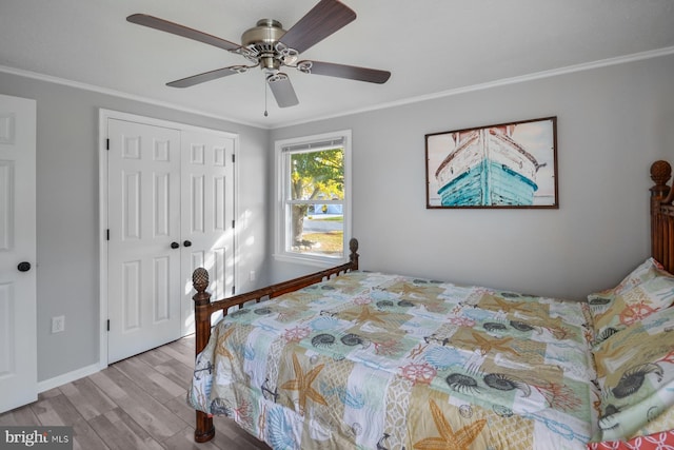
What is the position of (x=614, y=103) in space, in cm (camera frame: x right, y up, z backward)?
(187, 82, -217)

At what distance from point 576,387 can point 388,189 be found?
2244 mm

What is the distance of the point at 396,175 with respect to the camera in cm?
309

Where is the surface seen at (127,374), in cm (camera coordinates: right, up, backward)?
(-169, -121, -261)

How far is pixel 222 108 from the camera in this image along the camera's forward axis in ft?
10.6

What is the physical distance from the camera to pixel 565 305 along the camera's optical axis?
2.01 m

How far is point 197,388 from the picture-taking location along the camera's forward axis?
1.71 metres

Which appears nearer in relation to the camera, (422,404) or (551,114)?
(422,404)

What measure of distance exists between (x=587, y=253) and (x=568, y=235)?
0.17m

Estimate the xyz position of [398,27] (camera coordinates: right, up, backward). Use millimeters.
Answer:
(337, 1078, -1765)

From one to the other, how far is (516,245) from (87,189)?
11.4ft

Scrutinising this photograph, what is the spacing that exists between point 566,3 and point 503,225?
1492 millimetres

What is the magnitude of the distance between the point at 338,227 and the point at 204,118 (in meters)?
1.83

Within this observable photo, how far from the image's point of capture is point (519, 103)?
2480 millimetres

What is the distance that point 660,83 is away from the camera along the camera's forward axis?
2.05 meters

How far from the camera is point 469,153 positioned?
2680mm

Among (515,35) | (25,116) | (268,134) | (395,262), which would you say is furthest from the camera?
(268,134)

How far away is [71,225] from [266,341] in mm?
2078

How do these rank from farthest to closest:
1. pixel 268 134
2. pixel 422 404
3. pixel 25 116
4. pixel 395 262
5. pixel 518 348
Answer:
pixel 268 134, pixel 395 262, pixel 25 116, pixel 518 348, pixel 422 404

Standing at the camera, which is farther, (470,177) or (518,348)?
(470,177)

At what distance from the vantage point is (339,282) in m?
2.60

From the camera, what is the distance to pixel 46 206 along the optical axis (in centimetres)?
241

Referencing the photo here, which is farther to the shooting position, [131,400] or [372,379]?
[131,400]
